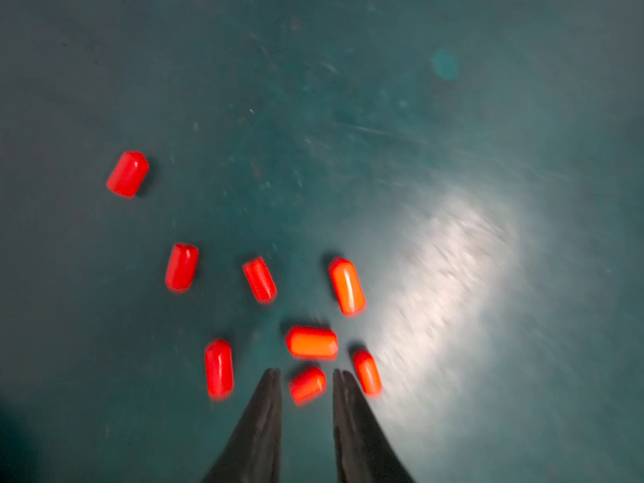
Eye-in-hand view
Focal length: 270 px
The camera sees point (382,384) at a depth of 0.14m.
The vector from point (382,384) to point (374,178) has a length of 0.10m.
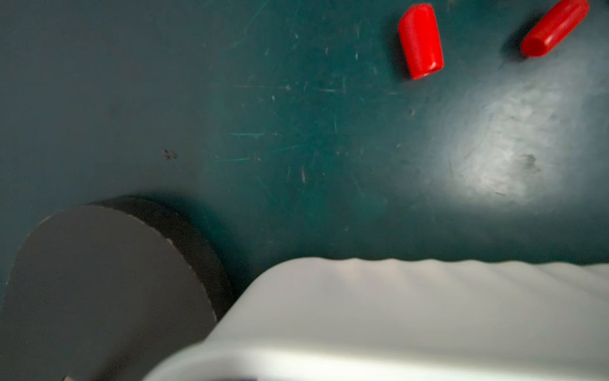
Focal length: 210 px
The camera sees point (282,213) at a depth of 0.10m.
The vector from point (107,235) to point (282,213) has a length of 0.08m.
